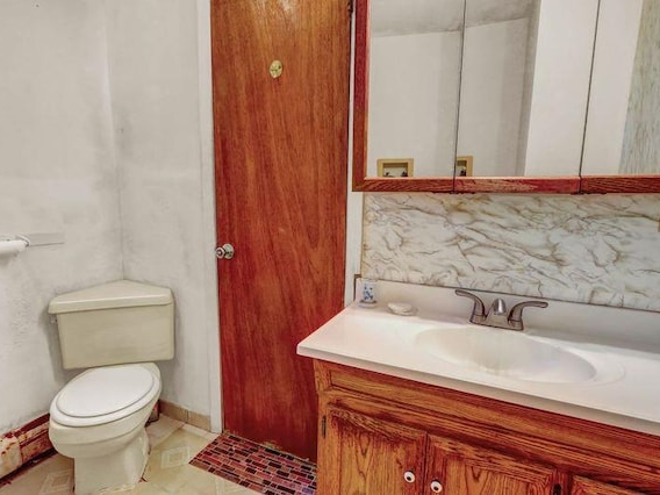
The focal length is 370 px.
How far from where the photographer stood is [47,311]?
1.73 meters

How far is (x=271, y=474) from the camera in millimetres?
1626

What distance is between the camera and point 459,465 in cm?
93

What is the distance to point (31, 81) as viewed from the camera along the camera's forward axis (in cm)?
159

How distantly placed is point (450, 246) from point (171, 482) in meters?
1.52

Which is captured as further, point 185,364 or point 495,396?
point 185,364

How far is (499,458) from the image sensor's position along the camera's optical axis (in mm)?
885

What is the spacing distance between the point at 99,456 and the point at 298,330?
900 mm

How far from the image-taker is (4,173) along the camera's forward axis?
153 cm

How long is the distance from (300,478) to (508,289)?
1.18 meters

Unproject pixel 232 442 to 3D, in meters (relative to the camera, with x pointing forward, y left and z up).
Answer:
(1.83, 0.48, -0.97)

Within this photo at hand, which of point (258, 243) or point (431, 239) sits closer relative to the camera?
point (431, 239)

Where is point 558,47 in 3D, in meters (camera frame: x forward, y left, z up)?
(1.08, -0.67, 0.59)

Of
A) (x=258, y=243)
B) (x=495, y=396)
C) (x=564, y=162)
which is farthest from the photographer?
(x=258, y=243)

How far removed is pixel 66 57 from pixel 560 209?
217cm

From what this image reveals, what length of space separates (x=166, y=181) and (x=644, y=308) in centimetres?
195

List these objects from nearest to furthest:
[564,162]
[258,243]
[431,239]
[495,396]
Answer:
[495,396] < [564,162] < [431,239] < [258,243]

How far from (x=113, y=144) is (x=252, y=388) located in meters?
1.46

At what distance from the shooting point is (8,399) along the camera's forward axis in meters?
1.61

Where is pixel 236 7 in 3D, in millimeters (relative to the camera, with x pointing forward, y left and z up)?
(1531, 389, 996)

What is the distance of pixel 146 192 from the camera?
189 centimetres

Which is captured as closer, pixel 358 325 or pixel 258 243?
pixel 358 325

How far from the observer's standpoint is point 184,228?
181 centimetres
